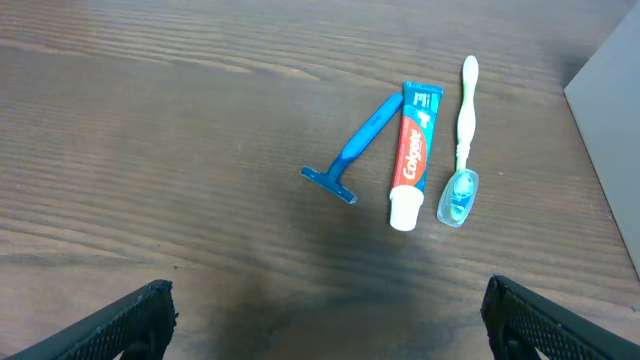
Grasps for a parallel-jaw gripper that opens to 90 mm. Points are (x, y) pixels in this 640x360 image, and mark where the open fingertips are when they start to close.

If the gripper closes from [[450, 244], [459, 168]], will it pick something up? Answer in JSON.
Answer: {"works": true}

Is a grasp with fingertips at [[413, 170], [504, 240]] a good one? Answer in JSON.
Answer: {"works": false, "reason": "blocked"}

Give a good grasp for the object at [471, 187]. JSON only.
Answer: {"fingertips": [[442, 249], [464, 163]]}

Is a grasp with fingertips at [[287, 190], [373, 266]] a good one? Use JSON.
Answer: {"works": false, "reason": "misses"}

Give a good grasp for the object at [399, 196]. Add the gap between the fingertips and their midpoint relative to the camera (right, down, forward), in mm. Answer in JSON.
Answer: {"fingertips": [[359, 116], [444, 164]], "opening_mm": 76, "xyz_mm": [60, -31, 252]}

